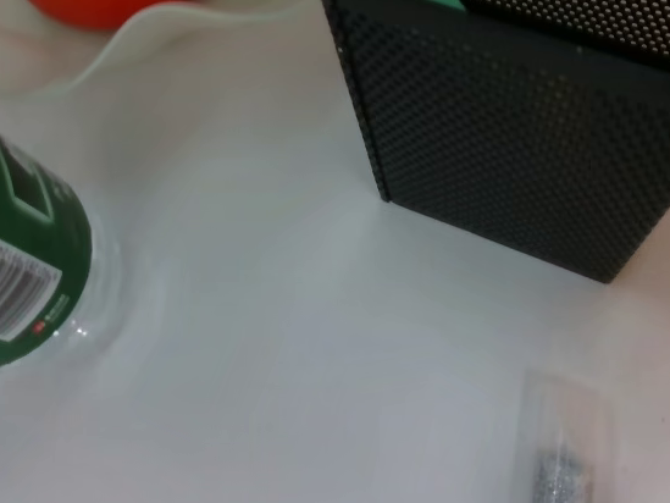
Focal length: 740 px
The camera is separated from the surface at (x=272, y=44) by twenty-five centimetres.
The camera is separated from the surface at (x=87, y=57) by twenty-six centimetres.
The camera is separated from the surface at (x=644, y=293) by twenty centimetres.
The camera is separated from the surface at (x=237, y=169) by twenty-four centimetres.
